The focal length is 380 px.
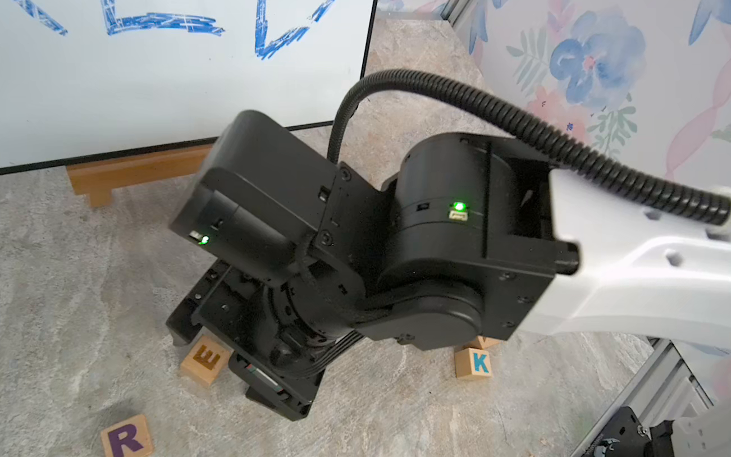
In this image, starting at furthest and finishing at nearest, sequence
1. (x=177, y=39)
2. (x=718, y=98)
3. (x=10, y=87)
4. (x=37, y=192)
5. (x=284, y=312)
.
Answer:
(x=718, y=98)
(x=37, y=192)
(x=177, y=39)
(x=10, y=87)
(x=284, y=312)

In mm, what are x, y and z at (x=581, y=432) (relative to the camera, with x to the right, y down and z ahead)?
(293, 259, 493)

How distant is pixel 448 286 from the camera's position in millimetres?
143

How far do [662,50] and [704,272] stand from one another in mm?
626

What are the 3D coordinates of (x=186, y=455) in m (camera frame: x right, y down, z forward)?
(-0.150, 0.179, 0.299)

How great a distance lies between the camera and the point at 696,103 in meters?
0.584

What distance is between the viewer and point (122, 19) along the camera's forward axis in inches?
11.43

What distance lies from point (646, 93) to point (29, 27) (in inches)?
30.47

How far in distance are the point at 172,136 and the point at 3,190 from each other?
15.0cm

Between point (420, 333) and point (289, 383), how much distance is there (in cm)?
13.6

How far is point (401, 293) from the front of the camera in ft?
0.502

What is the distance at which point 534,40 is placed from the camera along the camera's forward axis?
744 millimetres

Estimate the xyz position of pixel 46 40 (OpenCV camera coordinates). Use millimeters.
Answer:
(-222, -122, 270)

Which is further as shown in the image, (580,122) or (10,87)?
(580,122)

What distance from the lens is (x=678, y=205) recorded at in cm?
14.7

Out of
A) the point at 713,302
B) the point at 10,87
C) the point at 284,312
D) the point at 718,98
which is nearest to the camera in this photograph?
the point at 713,302

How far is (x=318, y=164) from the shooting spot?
0.585ft

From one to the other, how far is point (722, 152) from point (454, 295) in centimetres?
66.6

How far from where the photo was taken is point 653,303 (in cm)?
14.7

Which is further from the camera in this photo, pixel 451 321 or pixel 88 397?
pixel 88 397

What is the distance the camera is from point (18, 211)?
0.329m

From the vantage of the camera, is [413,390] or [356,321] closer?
[356,321]

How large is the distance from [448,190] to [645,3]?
2.192ft
